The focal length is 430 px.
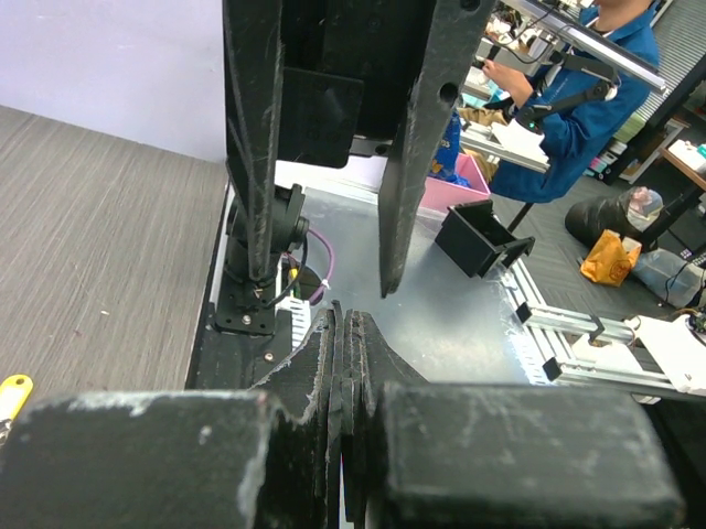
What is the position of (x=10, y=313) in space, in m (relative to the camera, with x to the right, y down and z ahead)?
(-0.339, 0.046, 0.423)

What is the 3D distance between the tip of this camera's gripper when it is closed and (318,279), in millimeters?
478

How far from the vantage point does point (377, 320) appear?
616mm

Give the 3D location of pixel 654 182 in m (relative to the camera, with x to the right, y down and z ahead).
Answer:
(2.777, -0.782, 3.956)

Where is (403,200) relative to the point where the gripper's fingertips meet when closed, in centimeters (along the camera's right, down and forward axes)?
(2.2, -4.4, 1.8)

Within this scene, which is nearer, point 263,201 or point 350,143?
point 263,201

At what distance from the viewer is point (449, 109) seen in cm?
16.6

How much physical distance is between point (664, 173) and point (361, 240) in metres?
4.292

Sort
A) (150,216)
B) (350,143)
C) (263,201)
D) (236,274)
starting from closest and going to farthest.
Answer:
(263,201)
(350,143)
(236,274)
(150,216)

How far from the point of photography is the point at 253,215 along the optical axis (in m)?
0.161

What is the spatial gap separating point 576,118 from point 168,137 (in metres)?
1.169

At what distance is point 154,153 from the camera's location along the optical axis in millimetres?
698

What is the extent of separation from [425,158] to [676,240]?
13.094 ft

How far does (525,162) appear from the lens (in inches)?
51.78

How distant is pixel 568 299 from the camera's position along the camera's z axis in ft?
8.332

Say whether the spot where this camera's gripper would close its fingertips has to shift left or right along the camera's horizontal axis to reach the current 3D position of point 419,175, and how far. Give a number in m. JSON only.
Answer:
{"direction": "right", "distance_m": 0.029}

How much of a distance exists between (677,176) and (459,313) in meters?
4.083

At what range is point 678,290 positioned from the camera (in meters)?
2.944

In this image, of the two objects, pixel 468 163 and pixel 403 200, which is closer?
pixel 403 200

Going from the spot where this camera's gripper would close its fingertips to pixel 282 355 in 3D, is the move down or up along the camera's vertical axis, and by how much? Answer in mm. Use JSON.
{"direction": "down", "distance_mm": 85}

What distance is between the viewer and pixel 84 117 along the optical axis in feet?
2.256

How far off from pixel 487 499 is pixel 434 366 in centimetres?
57.9

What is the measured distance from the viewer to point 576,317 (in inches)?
30.18

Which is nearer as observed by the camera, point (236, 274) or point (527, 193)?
point (236, 274)

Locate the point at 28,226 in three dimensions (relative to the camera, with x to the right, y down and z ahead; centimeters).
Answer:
(-38.4, -4.8, 50.4)

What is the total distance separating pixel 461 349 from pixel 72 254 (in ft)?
1.708

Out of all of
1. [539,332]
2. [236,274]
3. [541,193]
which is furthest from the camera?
[541,193]
